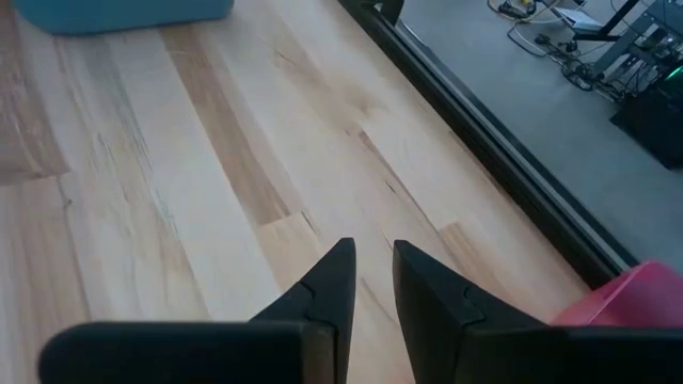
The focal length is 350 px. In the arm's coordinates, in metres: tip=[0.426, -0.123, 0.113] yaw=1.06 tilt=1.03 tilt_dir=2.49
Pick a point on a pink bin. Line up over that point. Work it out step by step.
Pink bin: at (638, 300)
Going straight down, the gripper lands at: (314, 348)
Error right in the picture ≈ 0.185 m
Error up in the picture ≈ 0.024 m
Picture right, in the arm's axes = (cos(yaw), sin(yaw)) = (cos(1.06), sin(1.06)) = (0.489, 0.872)
Picture up, in the arm's axes = (-sin(yaw), cos(yaw)) = (-0.872, 0.489)
Move = error right × picture right + error up × picture up = 0.185 × (0.489, 0.872) + 0.024 × (-0.872, 0.489) = (0.070, 0.173) m
Target = tip + move = (0.426, -0.123) + (0.070, 0.173) = (0.496, 0.050) m
Distance to move = √(0.070² + 0.173²) = 0.187 m
Lined up before moving (within 0.02 m)? 0.187 ≥ 0.02, so no
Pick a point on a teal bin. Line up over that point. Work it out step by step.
Teal bin: at (65, 16)
Going straight down, the gripper lands at: (314, 348)
Error right in the picture ≈ -0.220 m
Error up in the picture ≈ 0.229 m
Picture right, in the arm's axes = (cos(yaw), sin(yaw)) = (cos(1.06), sin(1.06)) = (0.489, 0.872)
Picture up, in the arm's axes = (-sin(yaw), cos(yaw)) = (-0.872, 0.489)
Move = error right × picture right + error up × picture up = -0.220 × (0.489, 0.872) + 0.229 × (-0.872, 0.489) = (-0.307, -0.080) m
Target = tip + move = (0.426, -0.123) + (-0.307, -0.080) = (0.119, -0.203) m
Distance to move = √((-0.307)² + (-0.080)²) = 0.317 m
Lined up before moving (within 0.02 m)? 0.317 ≥ 0.02, so no
